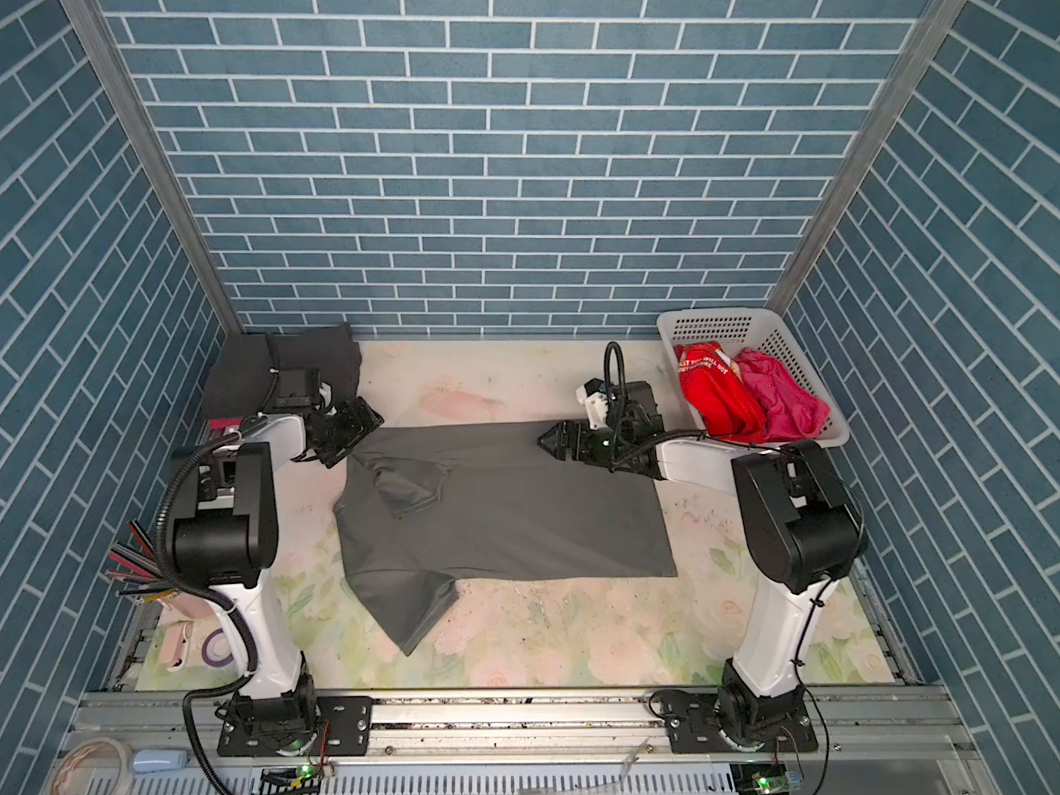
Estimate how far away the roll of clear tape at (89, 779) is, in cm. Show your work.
Endpoints: (48, 779), (130, 779)
Physical size ≈ 10.5 cm
Apparent size = 130 - 48 = 82 px
Focal length ≈ 550 px
Depth = focal length * physical size / apparent size = 550 * 10.5 / 82 = 70.4 cm
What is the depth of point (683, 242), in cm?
108.9
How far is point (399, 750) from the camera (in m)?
0.74
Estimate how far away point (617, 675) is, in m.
0.80
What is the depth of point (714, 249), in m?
1.10
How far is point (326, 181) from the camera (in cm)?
97.4
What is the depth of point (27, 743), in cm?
67.9
